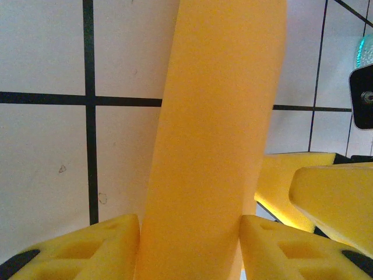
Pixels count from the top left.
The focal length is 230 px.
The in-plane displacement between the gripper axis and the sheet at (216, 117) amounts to 1 cm right and 4 cm up.
